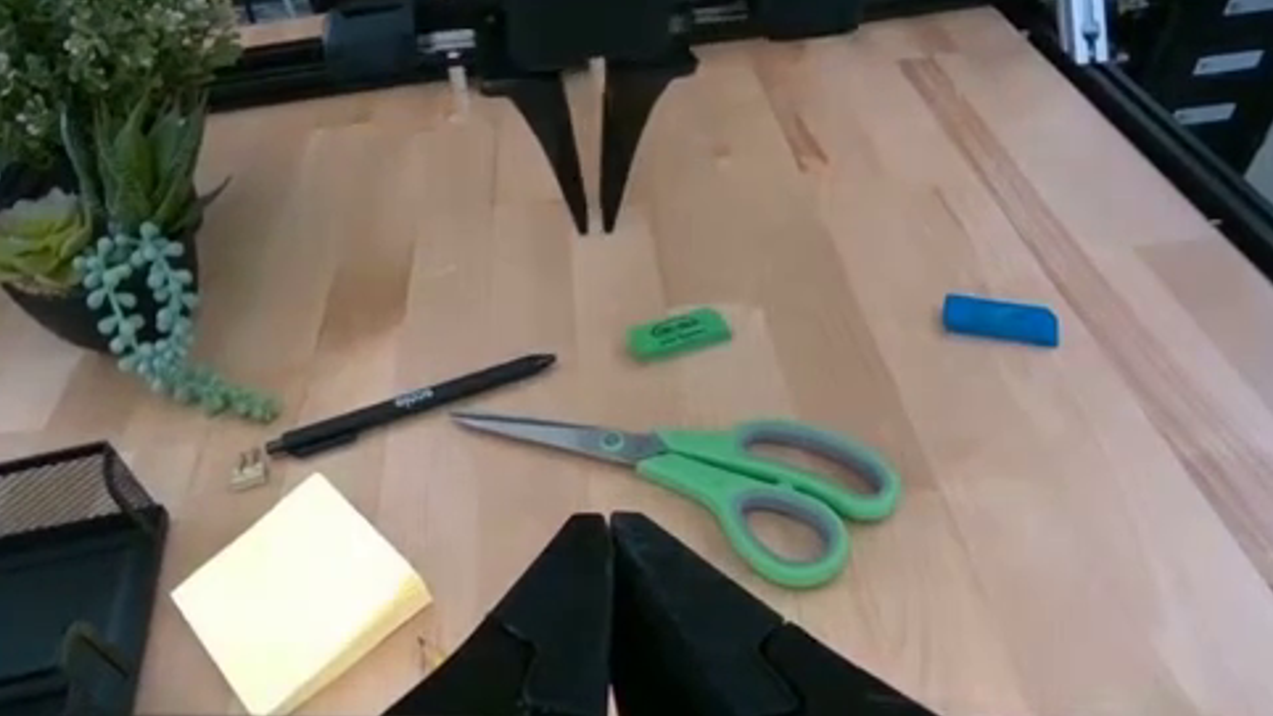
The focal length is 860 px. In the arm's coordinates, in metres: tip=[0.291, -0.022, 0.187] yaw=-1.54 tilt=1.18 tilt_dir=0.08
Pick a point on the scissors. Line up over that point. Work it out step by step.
Scissors: at (706, 466)
Spot straight below the gripper: below the picture
Gap right in the picture ≈ 0.041 m
Gap up in the picture ≈ 0.179 m
Picture right, in the arm's axes = (cos(yaw), sin(yaw)) = (cos(-1.54), sin(-1.54)) = (0.031, -1.000)
Picture up, in the arm's axes = (-sin(yaw), cos(yaw)) = (1.000, 0.031)
Move = gap right × picture right + gap up × picture up = 0.041 × (0.031, -1.000) + 0.179 × (1.000, 0.031) = (0.180, -0.035) m
New position = tip + move = (0.291, -0.022) + (0.180, -0.035) = (0.471, -0.057) m
Length of the move = √(0.180² + (-0.035)²) = 0.183 m
Lined up to begin with (within 0.02 m)? 0.183 ≥ 0.02, so no
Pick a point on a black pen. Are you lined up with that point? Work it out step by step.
Black pen: at (336, 429)
Spot straight below the gripper: below the picture
Gap right in the picture ≈ -0.126 m
Gap up in the picture ≈ 0.223 m
Picture right, in the arm's axes = (cos(yaw), sin(yaw)) = (cos(-1.54), sin(-1.54)) = (0.031, -1.000)
Picture up, in the arm's axes = (-sin(yaw), cos(yaw)) = (1.000, 0.031)
Move = gap right × picture right + gap up × picture up = -0.126 × (0.031, -1.000) + 0.223 × (1.000, 0.031) = (0.219, 0.133) m
New position = tip + move = (0.291, -0.022) + (0.219, 0.133) = (0.510, 0.111) m
Length of the move = √(0.219² + 0.133²) = 0.256 m
Lined up (within 0.02 m)? 0.256 ≥ 0.02, so no
